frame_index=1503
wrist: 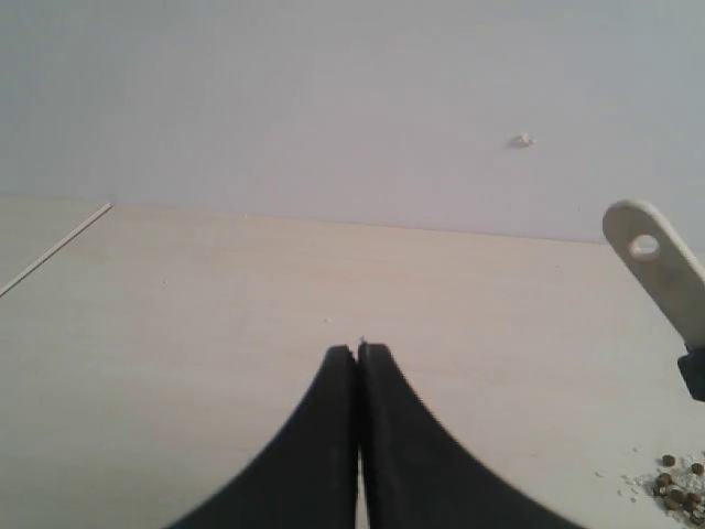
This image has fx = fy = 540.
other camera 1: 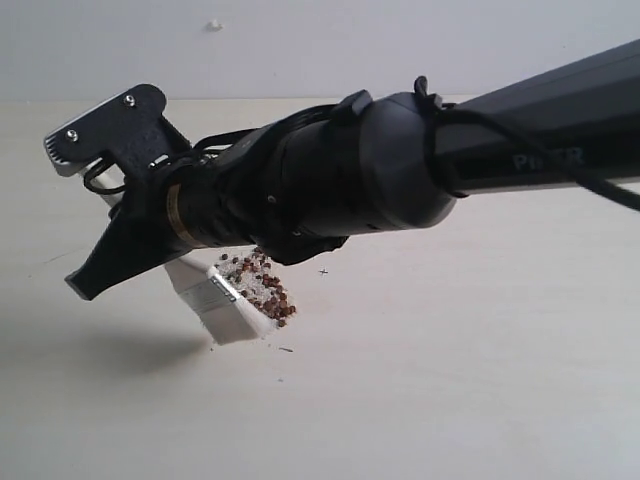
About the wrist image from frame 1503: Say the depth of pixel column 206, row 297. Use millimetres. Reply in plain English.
Maybe 538 mm.

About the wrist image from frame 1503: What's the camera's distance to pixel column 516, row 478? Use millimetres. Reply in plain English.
Roughly 360 mm from the viewpoint.

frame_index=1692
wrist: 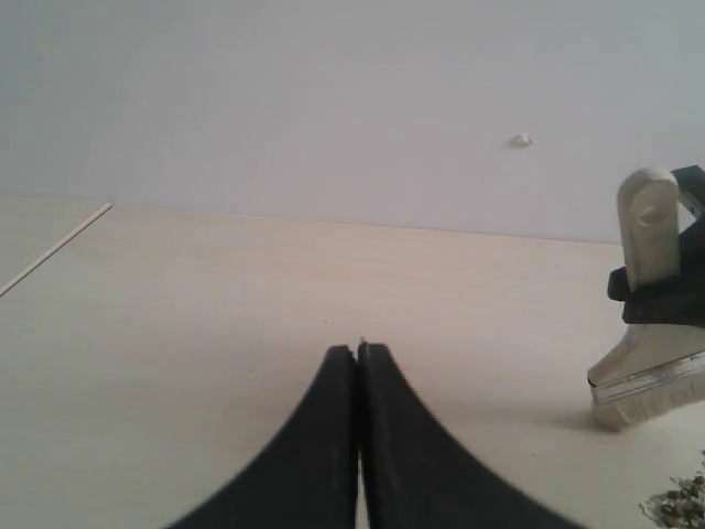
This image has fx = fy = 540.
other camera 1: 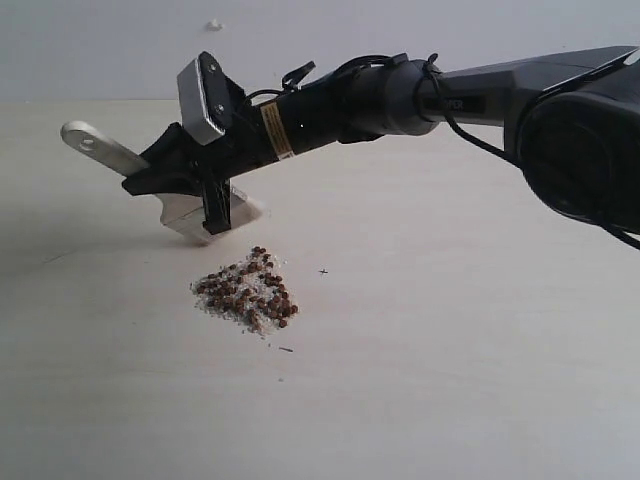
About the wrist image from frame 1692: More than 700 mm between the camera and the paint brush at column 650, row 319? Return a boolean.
False

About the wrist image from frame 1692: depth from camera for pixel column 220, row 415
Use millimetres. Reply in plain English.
I'd say 400 mm.

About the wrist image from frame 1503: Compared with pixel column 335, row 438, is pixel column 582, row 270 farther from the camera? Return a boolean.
True

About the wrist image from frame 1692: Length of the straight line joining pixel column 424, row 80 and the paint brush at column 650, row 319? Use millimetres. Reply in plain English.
Estimated: 381 mm.

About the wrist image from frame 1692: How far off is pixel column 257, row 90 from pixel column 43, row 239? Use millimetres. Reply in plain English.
It's about 300 mm.

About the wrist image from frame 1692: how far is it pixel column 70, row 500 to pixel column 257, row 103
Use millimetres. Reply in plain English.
My estimate is 441 mm.

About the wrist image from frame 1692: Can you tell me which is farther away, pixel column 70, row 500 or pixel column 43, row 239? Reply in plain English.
Pixel column 43, row 239 lies farther out.

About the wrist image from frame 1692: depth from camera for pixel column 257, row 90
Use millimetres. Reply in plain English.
Pixel column 257, row 90 sits about 626 mm away.

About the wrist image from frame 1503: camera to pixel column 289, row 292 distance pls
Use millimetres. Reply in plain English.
The depth is 552 mm.

